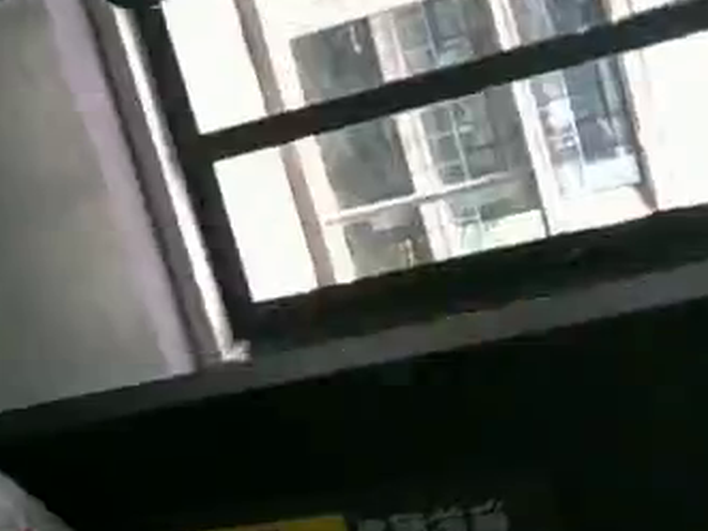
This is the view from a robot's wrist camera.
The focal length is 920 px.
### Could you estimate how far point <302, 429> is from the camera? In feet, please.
1.3

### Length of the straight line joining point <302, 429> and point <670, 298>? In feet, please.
0.5

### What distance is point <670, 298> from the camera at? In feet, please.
1.2

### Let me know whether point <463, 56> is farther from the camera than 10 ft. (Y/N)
N

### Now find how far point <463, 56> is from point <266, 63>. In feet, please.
2.0

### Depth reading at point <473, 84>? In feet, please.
8.6

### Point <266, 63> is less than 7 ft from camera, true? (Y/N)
N

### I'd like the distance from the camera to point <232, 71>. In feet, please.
9.2

